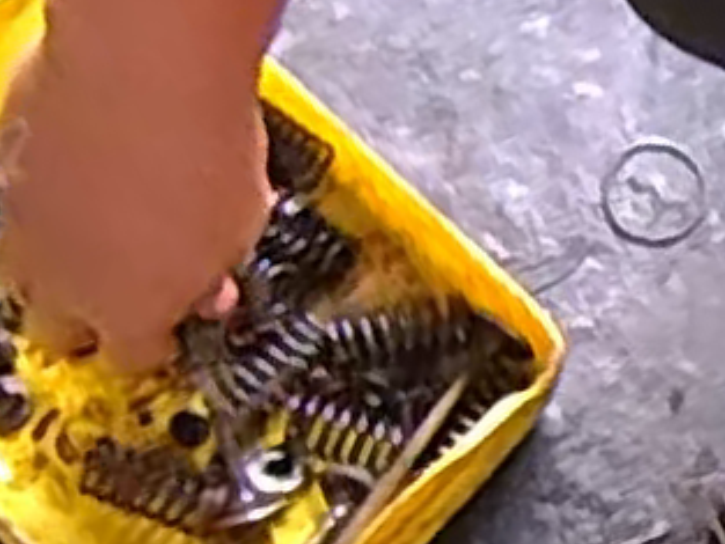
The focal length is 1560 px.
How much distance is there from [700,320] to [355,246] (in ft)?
0.426

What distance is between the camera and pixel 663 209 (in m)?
0.578

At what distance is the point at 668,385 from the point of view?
1.833 ft

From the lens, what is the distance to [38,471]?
0.576 meters

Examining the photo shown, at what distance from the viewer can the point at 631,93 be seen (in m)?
0.591

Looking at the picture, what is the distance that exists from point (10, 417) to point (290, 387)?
0.342 ft

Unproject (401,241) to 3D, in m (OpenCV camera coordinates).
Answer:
(0.015, -0.011, 0.580)

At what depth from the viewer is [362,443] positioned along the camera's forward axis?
0.560 meters

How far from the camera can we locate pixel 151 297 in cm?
48.7

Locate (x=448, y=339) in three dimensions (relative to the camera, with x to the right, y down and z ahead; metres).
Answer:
(0.031, 0.024, 0.561)

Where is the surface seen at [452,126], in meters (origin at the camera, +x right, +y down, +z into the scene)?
(0.035, -0.055, 0.604)

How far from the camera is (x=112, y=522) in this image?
0.565 meters

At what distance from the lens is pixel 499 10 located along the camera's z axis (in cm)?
61.3

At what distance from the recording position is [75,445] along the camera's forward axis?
57.9 cm

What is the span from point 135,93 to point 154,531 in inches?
7.55
